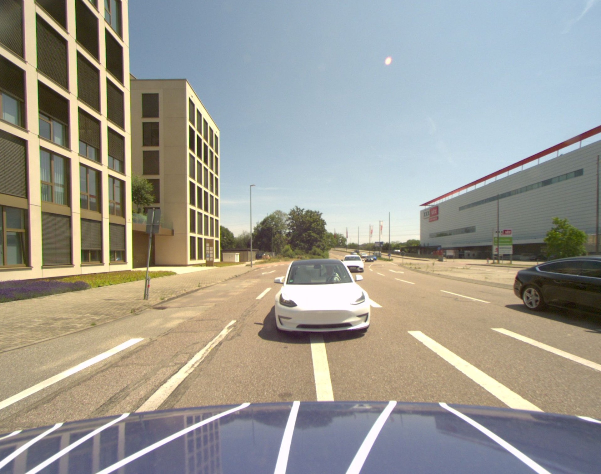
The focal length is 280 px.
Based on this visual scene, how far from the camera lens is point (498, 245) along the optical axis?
46.5 meters

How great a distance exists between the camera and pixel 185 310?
375 inches

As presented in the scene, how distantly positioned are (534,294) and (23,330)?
12603 millimetres

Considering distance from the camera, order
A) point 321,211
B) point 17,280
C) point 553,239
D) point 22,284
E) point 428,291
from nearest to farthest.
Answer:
point 428,291, point 22,284, point 17,280, point 553,239, point 321,211

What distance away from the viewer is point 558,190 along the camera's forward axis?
7700cm

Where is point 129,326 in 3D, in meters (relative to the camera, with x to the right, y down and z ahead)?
(-4.60, 2.42, 7.43)

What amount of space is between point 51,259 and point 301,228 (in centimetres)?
6463

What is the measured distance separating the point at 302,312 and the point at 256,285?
11.1m

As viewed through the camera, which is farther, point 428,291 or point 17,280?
point 17,280

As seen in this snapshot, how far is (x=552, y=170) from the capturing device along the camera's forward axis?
261 feet

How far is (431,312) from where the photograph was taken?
7.69 m

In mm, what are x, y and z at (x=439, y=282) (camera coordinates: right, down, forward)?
(7566, 2546, 15441)

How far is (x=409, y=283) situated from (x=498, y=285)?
390cm

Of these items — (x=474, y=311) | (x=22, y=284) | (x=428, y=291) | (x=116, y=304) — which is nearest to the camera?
(x=474, y=311)

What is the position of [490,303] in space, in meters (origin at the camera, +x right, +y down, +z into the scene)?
(6.11, 2.15, 9.08)

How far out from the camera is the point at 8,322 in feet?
24.4

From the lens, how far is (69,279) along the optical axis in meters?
15.8

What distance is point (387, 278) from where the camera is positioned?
1837 cm

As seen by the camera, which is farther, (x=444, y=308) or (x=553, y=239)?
(x=553, y=239)

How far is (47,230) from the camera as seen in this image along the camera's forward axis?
51.6 ft

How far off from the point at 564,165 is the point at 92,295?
102 metres

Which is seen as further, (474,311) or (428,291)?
(428,291)

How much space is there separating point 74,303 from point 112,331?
4.94 metres
